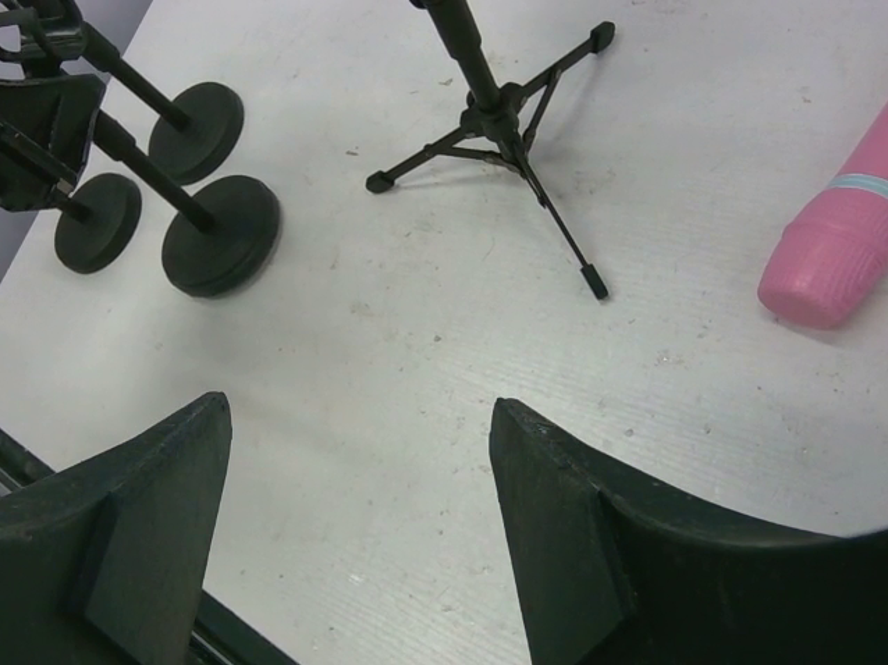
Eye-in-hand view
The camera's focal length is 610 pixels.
[request] After a vertical flip of this frame, where would the glossy pink plastic microphone at (841, 239) appear: left or right?
[reply] right
[request] Should someone who says the glossy pink plastic microphone at (841, 239) appears left of the gripper in the wrist camera view be corrected?
[reply] yes
